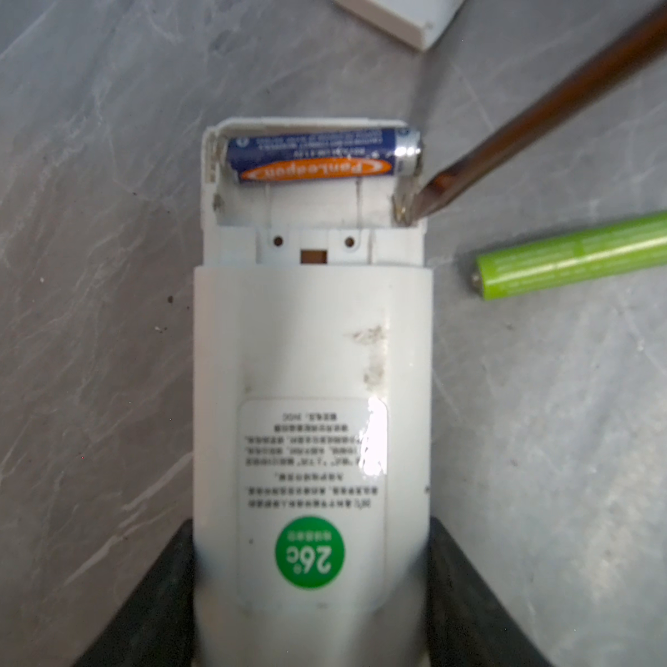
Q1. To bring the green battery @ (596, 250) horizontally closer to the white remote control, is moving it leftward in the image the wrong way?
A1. No.

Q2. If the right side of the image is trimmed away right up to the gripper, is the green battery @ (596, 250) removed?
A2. Yes.

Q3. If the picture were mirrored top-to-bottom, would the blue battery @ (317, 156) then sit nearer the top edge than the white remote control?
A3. No.

